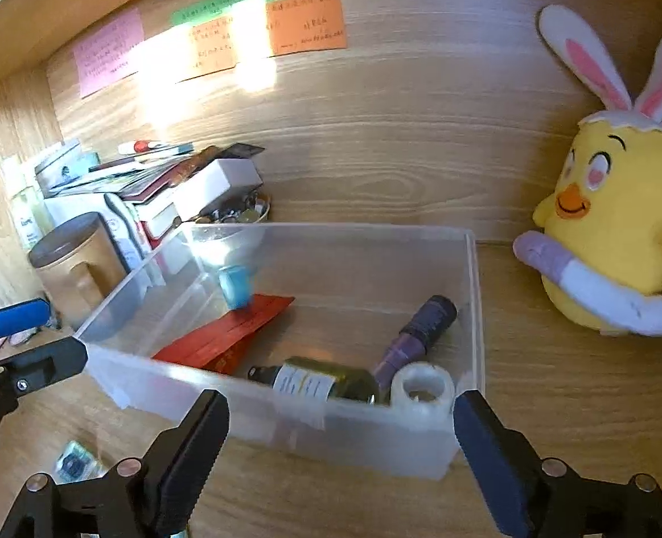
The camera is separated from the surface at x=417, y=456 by 15.2 cm.
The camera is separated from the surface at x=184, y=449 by 7.3 cm.
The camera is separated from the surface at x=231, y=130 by 36.9 cm.
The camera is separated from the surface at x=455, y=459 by 17.5 cm.
